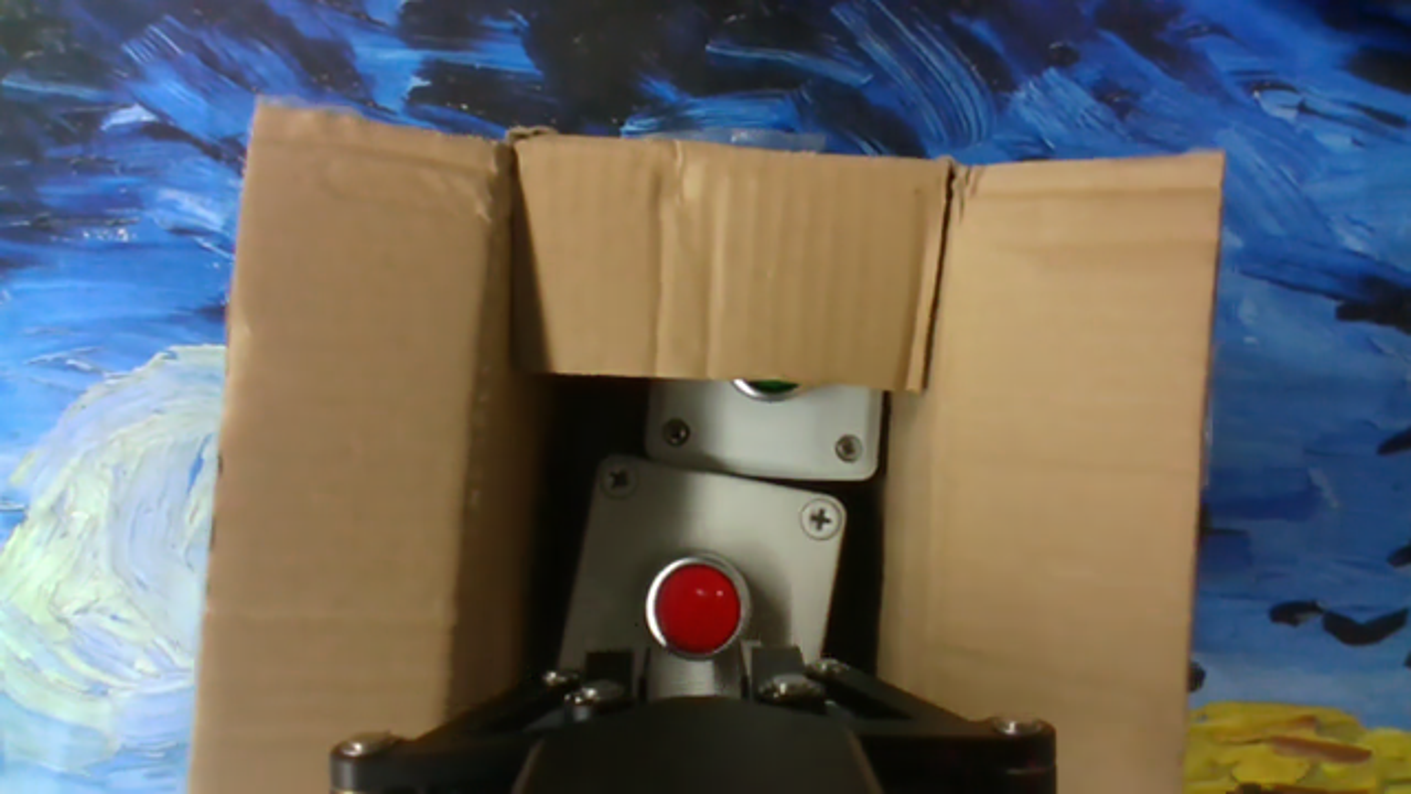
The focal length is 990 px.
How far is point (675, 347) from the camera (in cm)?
24.8
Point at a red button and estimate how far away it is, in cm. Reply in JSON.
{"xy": [697, 609], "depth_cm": 27.0}
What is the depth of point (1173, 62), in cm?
36.9
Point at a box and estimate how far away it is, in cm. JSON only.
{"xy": [468, 265], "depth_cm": 23.0}
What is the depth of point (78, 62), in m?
0.388
